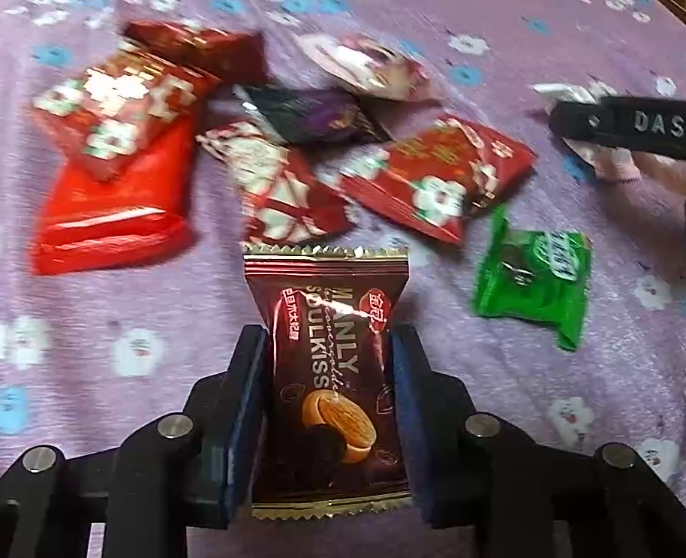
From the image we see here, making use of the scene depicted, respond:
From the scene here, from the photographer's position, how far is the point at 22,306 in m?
0.138

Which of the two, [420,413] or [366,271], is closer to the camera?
[420,413]

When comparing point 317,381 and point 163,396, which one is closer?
point 317,381

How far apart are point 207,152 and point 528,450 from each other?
0.170 m

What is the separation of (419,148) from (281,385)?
11.1cm

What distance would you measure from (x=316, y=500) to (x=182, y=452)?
0.120ft

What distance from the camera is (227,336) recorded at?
14.6 centimetres

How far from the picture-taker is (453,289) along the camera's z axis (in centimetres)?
16.2

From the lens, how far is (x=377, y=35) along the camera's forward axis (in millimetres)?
254

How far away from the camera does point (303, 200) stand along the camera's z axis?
16.5 centimetres

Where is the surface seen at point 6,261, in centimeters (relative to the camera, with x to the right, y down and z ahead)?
(-13.0, -0.2, 14.6)

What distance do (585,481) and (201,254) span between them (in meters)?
0.140

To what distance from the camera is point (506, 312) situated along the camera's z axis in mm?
154

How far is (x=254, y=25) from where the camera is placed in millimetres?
251

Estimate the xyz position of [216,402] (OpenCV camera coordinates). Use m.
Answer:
(-0.024, 0.025, 0.087)

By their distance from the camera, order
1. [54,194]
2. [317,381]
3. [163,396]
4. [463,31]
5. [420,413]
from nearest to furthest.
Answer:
[420,413] < [317,381] < [163,396] < [54,194] < [463,31]

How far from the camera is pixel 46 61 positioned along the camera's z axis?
8.61 inches

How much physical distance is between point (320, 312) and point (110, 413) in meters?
0.074

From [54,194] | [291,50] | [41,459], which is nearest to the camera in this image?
[41,459]

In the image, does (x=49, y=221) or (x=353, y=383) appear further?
(x=49, y=221)

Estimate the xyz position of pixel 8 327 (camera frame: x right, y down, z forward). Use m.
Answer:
(-0.117, 0.021, 0.133)

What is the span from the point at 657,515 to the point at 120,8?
1.195ft

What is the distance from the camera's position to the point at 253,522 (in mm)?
114
